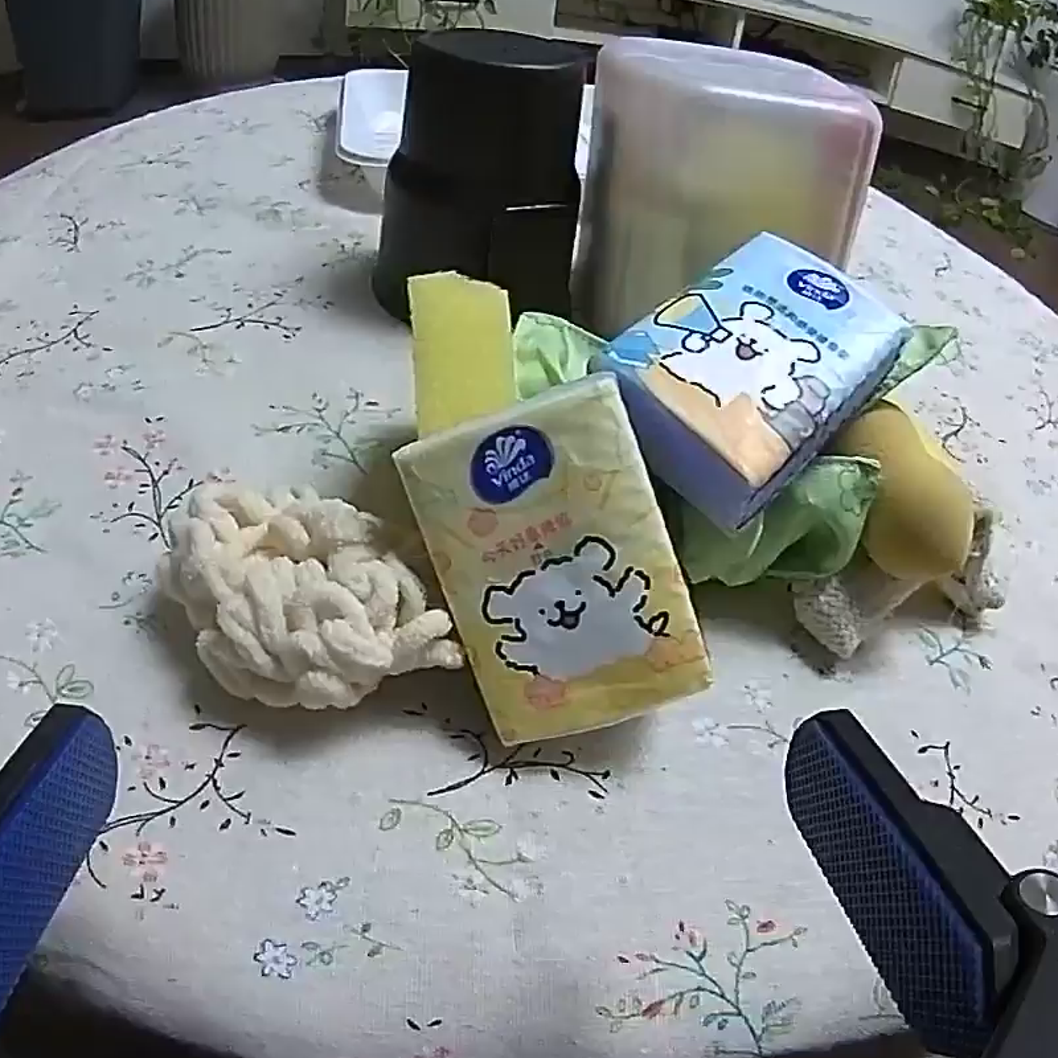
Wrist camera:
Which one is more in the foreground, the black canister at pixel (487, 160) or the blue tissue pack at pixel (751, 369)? The blue tissue pack, by the look of it.
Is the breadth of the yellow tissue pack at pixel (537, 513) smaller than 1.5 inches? No.
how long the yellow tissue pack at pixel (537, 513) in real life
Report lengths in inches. 2.9 inches, roughly.
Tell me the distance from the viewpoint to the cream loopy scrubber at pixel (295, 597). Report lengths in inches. 7.0 inches from the camera.
